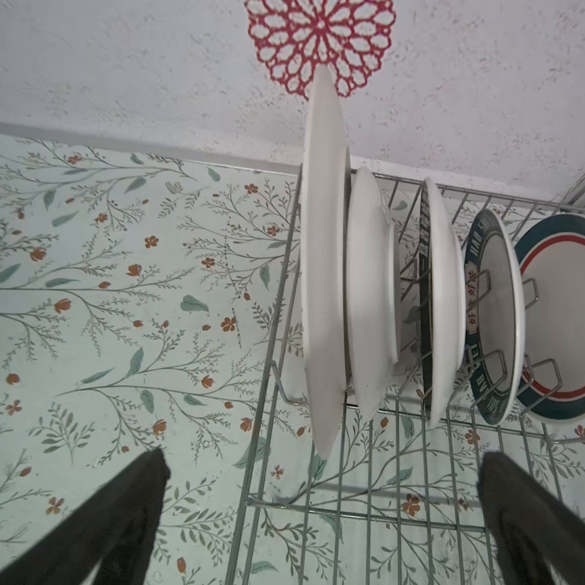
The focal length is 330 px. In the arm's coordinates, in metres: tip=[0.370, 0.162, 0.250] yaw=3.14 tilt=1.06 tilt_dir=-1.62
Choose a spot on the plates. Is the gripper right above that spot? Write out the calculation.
Plates: pixel (580, 324)
Spot straight below the gripper: (303, 506)
Error right in the picture ≈ 0.235 m
Error up in the picture ≈ 0.125 m
Picture right, in the arm's axes = (cos(yaw), sin(yaw)) = (cos(3.14), sin(3.14)) = (-1.000, 0.002)
Picture up, in the arm's axes = (-sin(yaw), cos(yaw)) = (-0.002, -1.000)
Move = error right · picture right + error up · picture up = 0.235 · (-1.000, 0.002) + 0.125 · (-0.002, -1.000) = (-0.235, -0.125) m
Target = tip + move = (0.370, 0.162) + (-0.235, -0.125) = (0.135, 0.037) m
Distance to move = √((-0.235)² + (-0.125)²) = 0.266 m
Lined up (within 0.02 m)? 0.266 ≥ 0.02, so no
